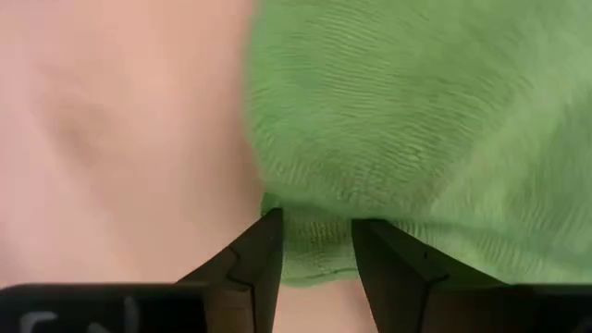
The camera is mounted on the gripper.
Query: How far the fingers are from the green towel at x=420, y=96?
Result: 0.052 m
